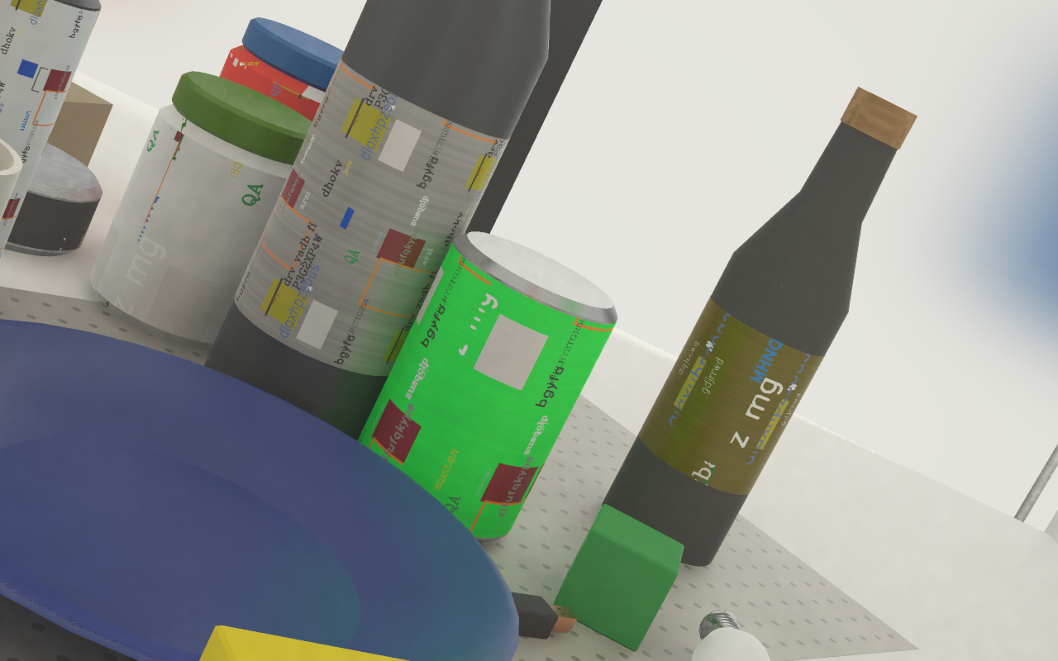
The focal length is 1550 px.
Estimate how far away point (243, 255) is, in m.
0.679
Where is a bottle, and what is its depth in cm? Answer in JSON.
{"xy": [758, 343], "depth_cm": 70.1}
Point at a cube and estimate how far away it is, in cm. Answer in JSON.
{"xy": [620, 577], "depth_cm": 60.0}
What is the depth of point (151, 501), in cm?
52.4
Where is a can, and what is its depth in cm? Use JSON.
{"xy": [489, 378], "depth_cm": 60.3}
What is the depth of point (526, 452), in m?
0.620
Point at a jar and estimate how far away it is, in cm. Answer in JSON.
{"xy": [197, 208], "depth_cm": 66.4}
